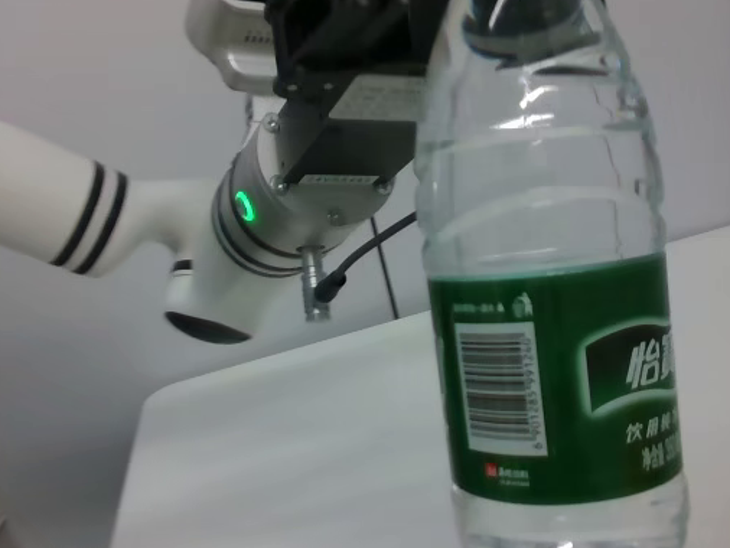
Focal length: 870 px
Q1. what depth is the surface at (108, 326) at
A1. About 77.0cm.

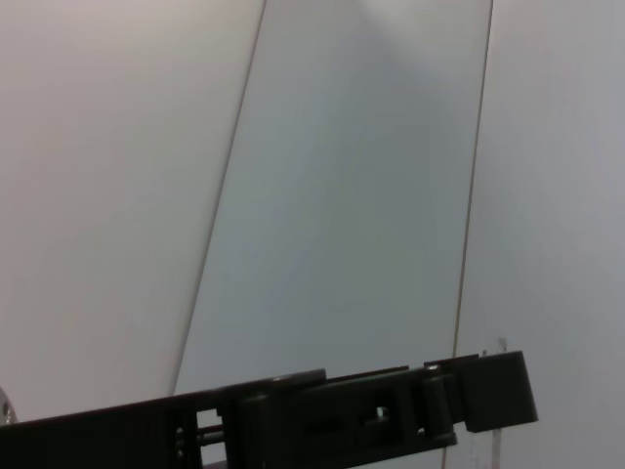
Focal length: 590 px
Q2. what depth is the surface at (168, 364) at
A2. About 78.4cm.

